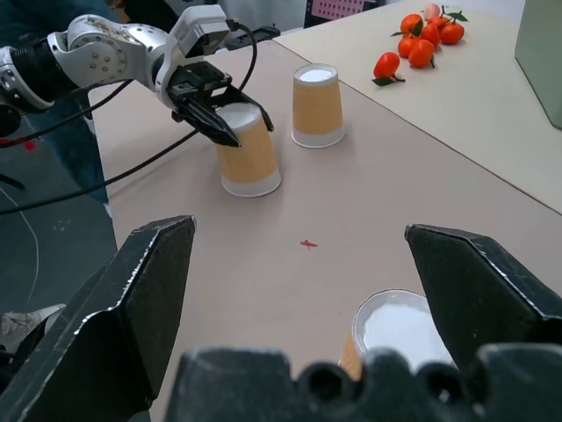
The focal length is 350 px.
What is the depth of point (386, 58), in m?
0.527
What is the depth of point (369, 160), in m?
0.436
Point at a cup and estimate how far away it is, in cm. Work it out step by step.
Pixel: (250, 175)
Opposite edges: (238, 103), (254, 196)
Span in the image = sqrt((254 - 238)^2 + (196 - 103)^2) = 94 px
Actual span ≈ 10.6 cm
Depth = focal length * actual span / span in the image = 350 * 10.6 / 94 = 39.5 cm
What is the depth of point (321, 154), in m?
0.458
